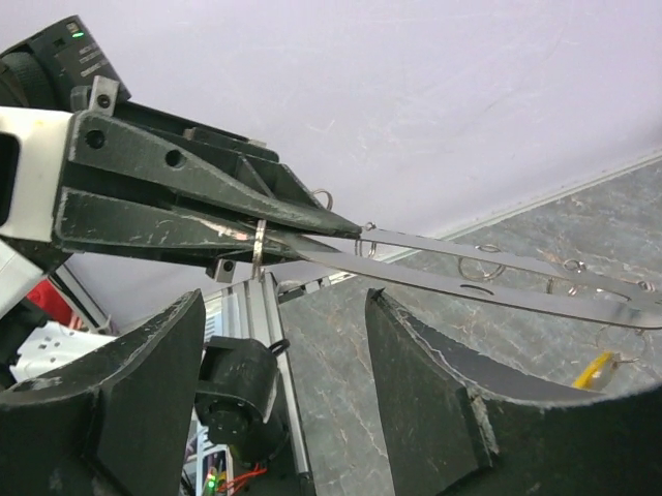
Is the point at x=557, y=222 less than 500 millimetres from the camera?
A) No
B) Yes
A
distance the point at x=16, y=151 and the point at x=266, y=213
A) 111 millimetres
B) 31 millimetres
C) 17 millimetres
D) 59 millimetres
A
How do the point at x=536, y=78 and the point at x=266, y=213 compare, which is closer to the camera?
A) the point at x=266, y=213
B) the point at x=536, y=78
A
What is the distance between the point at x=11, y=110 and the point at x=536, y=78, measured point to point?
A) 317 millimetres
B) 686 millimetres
B
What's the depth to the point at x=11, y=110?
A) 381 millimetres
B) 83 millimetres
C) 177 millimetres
C
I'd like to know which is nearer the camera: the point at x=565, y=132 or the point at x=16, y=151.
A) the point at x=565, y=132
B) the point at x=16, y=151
B
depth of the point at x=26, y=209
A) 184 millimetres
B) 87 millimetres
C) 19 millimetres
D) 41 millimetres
A
